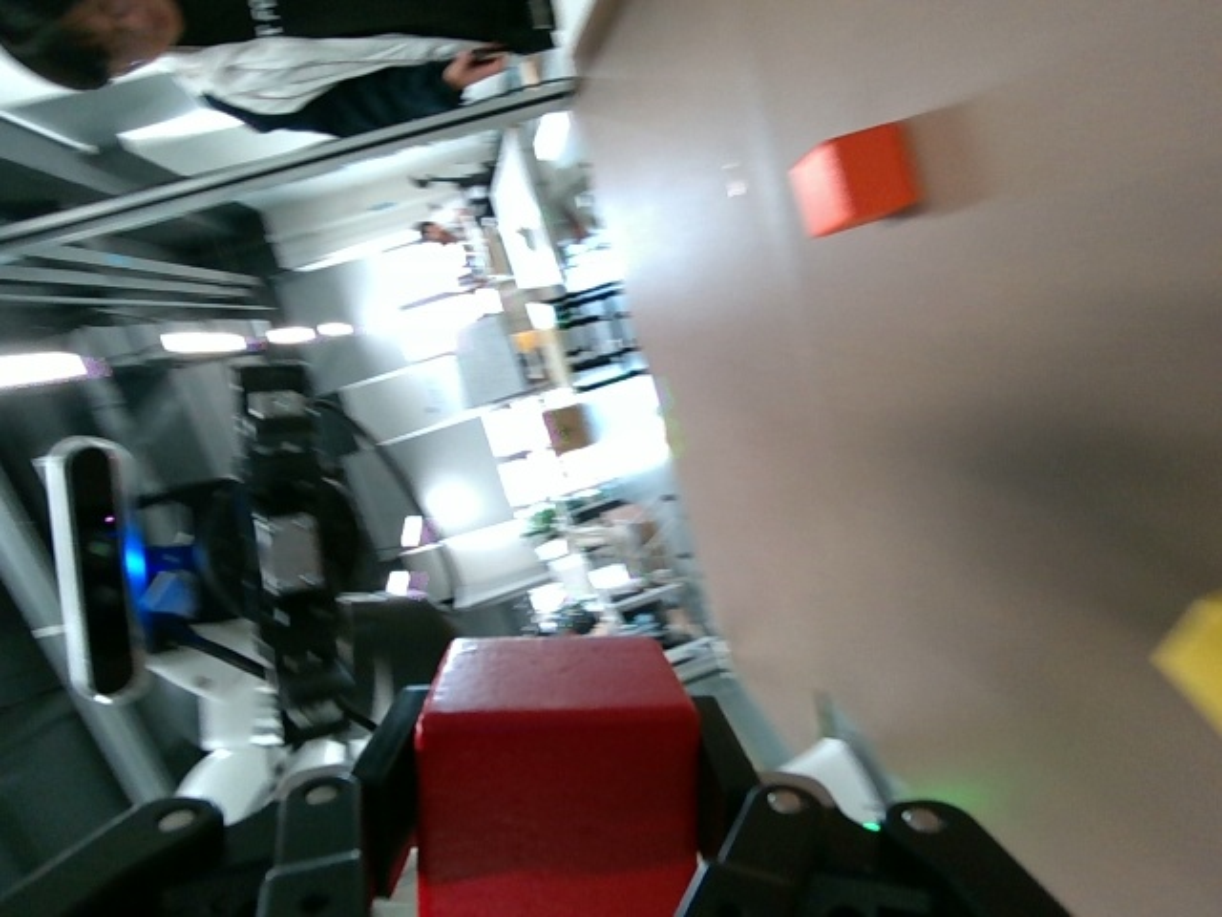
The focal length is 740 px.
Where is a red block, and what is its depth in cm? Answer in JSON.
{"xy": [558, 746], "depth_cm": 12.5}
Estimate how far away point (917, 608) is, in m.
0.614
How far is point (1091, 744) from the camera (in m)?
0.444
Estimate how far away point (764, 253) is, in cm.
69.5
